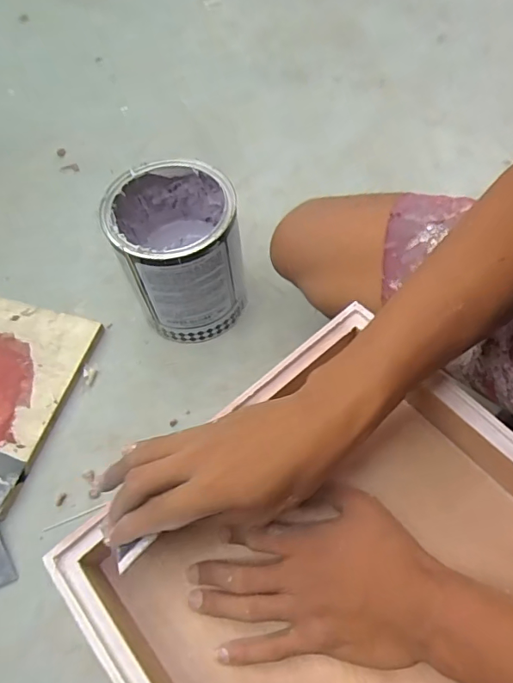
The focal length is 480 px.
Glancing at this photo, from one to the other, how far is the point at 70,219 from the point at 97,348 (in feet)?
0.99

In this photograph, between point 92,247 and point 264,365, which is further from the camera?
point 92,247

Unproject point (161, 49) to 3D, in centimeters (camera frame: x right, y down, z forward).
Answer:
(-22.3, -68.6, 112.3)

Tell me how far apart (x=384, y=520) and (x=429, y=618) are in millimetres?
65

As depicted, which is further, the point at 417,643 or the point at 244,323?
the point at 244,323

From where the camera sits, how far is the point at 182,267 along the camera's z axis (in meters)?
0.56

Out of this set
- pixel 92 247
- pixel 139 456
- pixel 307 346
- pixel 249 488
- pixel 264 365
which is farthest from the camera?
pixel 92 247

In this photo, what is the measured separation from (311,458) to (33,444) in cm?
47.1

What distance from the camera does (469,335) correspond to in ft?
1.09

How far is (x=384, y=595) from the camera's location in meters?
0.33

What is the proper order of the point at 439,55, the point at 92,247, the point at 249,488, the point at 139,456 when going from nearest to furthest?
the point at 249,488, the point at 139,456, the point at 92,247, the point at 439,55

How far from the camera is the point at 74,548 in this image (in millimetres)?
345

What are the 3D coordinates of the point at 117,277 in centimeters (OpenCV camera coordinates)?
(-22.4, -10.4, 78.2)

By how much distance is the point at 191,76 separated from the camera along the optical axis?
1.12 m

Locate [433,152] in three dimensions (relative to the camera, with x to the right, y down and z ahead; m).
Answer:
(0.331, -0.354, 0.890)

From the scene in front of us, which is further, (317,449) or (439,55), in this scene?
(439,55)

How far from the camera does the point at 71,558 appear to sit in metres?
0.34

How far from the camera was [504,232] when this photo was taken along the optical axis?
31.3 cm

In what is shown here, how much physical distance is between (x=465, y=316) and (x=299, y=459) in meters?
0.15

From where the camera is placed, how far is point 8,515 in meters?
0.61

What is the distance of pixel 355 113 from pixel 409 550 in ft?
2.82

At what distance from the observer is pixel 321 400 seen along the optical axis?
1.061 feet

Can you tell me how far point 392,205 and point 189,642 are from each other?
0.43 meters
